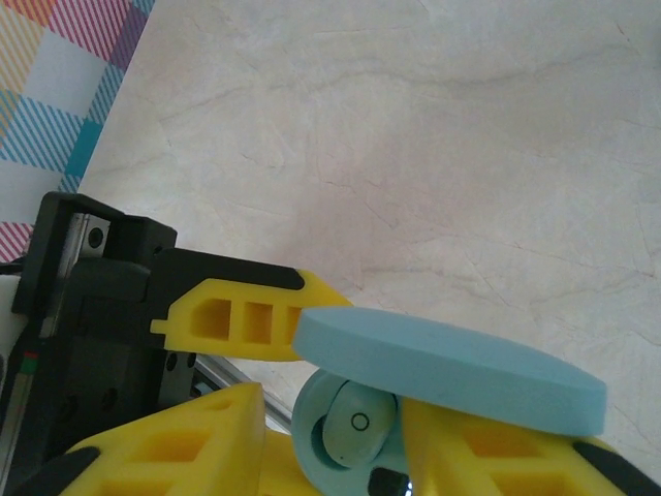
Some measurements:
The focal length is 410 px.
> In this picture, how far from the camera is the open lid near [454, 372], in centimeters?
6.5cm
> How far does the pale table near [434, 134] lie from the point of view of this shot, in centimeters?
38.2cm
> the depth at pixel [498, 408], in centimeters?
6.3cm
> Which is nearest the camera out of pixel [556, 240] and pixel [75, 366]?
Pixel [75, 366]
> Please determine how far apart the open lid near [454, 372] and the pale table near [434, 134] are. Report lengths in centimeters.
35.2cm
